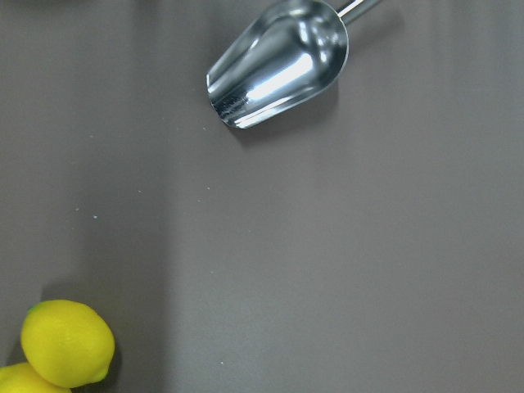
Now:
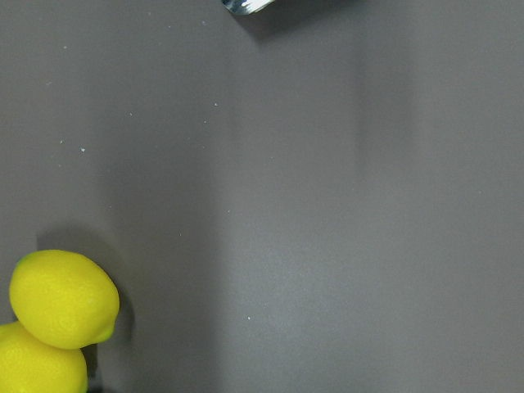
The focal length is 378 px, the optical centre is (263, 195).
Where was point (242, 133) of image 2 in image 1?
[227, 212]
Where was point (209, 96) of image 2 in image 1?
[203, 181]
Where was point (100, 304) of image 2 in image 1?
[101, 348]
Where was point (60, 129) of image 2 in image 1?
[77, 199]
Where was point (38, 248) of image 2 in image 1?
[44, 298]
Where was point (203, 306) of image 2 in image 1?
[183, 352]
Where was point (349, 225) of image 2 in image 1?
[305, 287]
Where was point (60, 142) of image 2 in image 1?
[76, 208]
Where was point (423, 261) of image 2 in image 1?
[360, 317]
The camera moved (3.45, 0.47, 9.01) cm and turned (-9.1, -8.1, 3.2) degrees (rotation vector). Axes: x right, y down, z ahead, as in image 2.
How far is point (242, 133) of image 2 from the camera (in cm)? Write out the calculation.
In image 1: (227, 212)
Lens distortion: small
Corrected for the turn = (227, 212) rotated by (9.1, 8.1, -3.2) degrees = (280, 152)
Parallax in x = 280 - 242 = 38 px
Pixels from centre = 280 - 263 = 17 px
Depth = (focal length · move right - pixels from centre · move ahead) / parallax = (378 · 3.45 - 17 · 9.01) / 38 = (1304.1 - 153.17) / 38 = 1150.93 / 38 = 30.3 cm
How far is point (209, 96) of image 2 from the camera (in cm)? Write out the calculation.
In image 1: (203, 181)
Lens distortion: small
Corrected for the turn = (203, 181) rotated by (9.1, 8.1, -3.2) degrees = (254, 122)
Parallax in x = 254 - 209 = 45 px
Pixels from centre = 254 - 263 = -9 px
Depth = (focal length · move right - pixels from centre · move ahead) / parallax = (378 · 3.45 - (-9) · 9.01) / 45 = (1304.1 - (-81.09)) / 45 = 1385.19 / 45 = 30.8 cm
